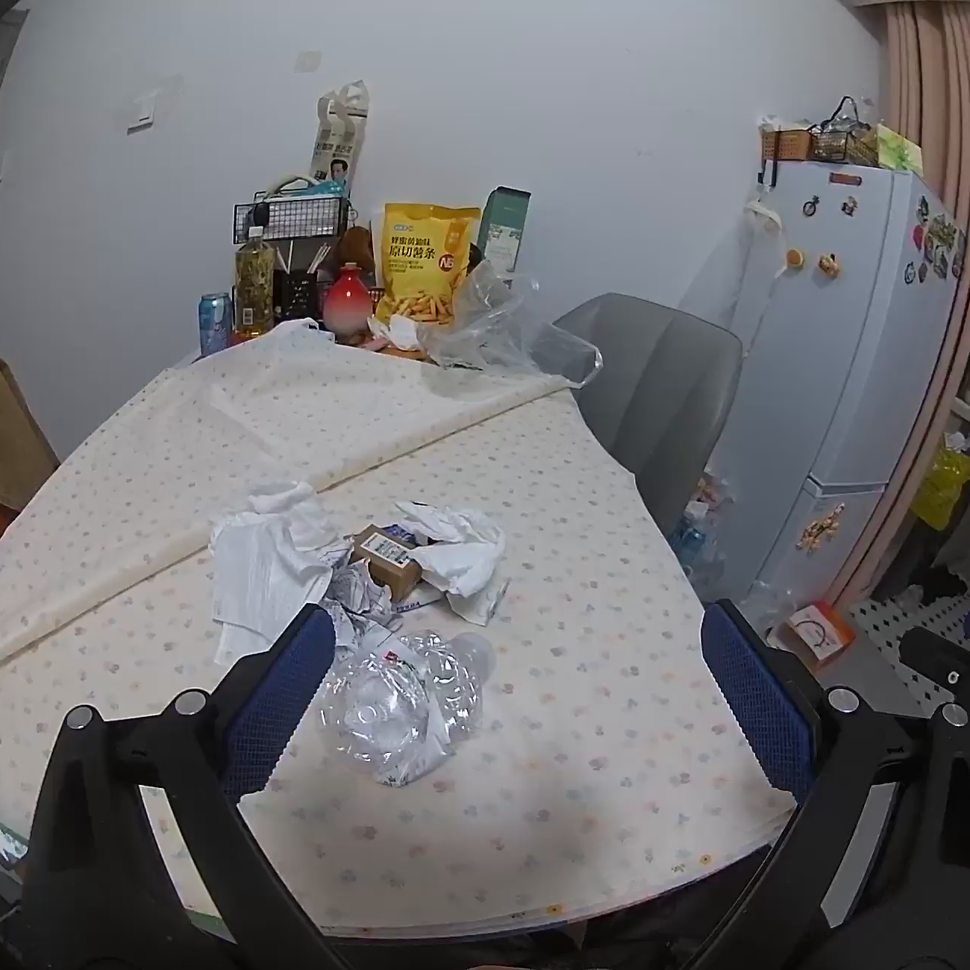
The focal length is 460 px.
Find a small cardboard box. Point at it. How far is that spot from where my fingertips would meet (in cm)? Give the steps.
Where the fingertips would meet: pixel (515, 597), depth ≈ 13.1 cm
Small cardboard box: pixel (389, 564), depth ≈ 27.5 cm
Ahead = object depth − fingertip depth = 27.5 − 13.1 = 14.4 cm
Right of the fingertips ≈ -7.8 cm
Down from the fingertips ≈ 1.9 cm
Straight-line distance = √(ahead² + right² + down²) = √(14.4² + (-7.8)² + 1.9²) = 16.5 cm
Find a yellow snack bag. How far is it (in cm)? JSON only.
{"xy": [423, 240], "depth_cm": 82.0}
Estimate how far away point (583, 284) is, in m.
1.149
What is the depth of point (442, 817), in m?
0.183
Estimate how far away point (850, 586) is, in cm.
125.5
